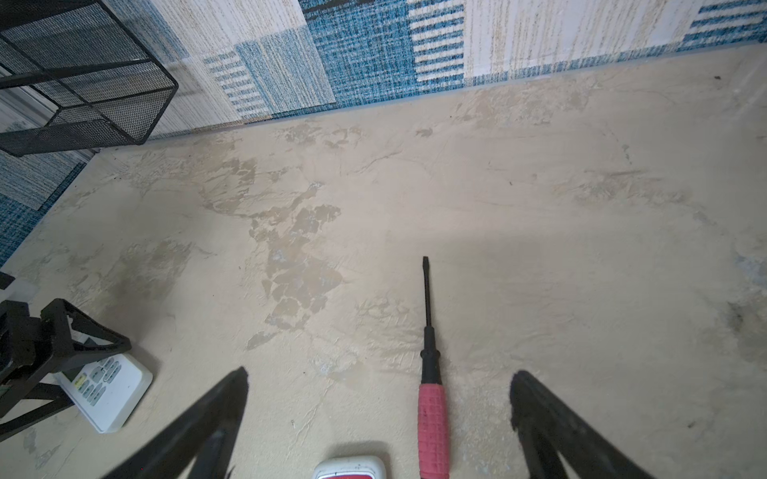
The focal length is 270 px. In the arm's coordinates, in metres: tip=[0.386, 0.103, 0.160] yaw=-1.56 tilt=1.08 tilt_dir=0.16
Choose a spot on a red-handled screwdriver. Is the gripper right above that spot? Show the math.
Red-handled screwdriver: at (432, 404)
Going straight down, the gripper lands at: (423, 411)
Gap right in the image ≈ 0.007 m
Gap up in the image ≈ 0.004 m
Image right, in the arm's axes = (cos(yaw), sin(yaw)) = (cos(-1.56), sin(-1.56)) = (0.011, -1.000)
Image up, in the arm's axes = (-sin(yaw), cos(yaw)) = (1.000, 0.011)
Move = gap right × image right + gap up × image up = 0.007 × (0.011, -1.000) + 0.004 × (1.000, 0.011) = (0.004, -0.007) m
Goal = tip + move = (0.386, 0.103) + (0.004, -0.007) = (0.390, 0.096) m
Length of the move = √(0.004² + (-0.007)²) = 0.008 m
Lined up (within 0.02 m)? 0.008 < 0.02, so yes
